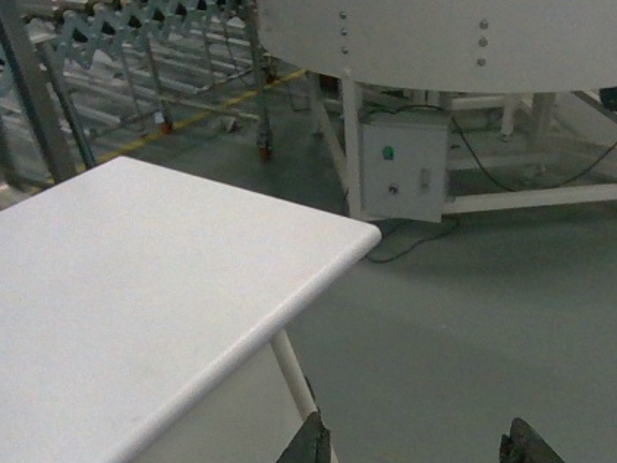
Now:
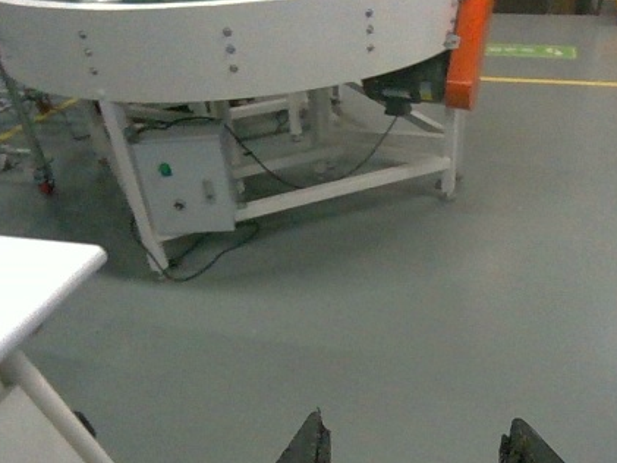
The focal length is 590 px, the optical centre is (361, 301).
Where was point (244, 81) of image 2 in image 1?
[487, 75]
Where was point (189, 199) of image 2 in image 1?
[404, 185]
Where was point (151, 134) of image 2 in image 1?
[382, 116]
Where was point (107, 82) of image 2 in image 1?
[355, 62]
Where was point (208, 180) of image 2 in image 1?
[427, 169]
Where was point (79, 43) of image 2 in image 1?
[338, 22]
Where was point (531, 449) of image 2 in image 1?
on the gripper
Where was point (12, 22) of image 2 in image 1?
out of view
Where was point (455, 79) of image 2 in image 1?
out of view
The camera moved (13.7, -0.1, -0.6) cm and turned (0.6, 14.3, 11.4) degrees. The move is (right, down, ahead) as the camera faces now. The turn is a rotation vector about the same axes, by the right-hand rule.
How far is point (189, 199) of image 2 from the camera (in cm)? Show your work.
Match in image 1: (404, 185)
Lens distortion: small
Without the rotation = (404, 185) rotated by (-0.6, -14.3, -11.4) degrees = (233, 198)
Shift in x = 233 - 189 = 44 px
Pixels from centre = 233 - 361 = -128 px
Depth = (focal length * move right - pixels from centre * move ahead) / shift = (590 * 13.7 - (-128) * (-0.6)) / 44 = (8083 - 76.8) / 44 = 8006.2 / 44 = 182.0 cm
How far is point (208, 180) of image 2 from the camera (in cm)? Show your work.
Match in image 1: (427, 169)
Lens distortion: small
Without the rotation = (427, 169) rotated by (-0.6, -14.3, -11.4) degrees = (253, 179)
Shift in x = 253 - 208 = 45 px
Pixels from centre = 253 - 361 = -108 px
Depth = (focal length * move right - pixels from centre * move ahead) / shift = (590 * 13.7 - (-108) * (-0.6)) / 45 = (8083 - 64.8) / 45 = 8018.2 / 45 = 178.2 cm
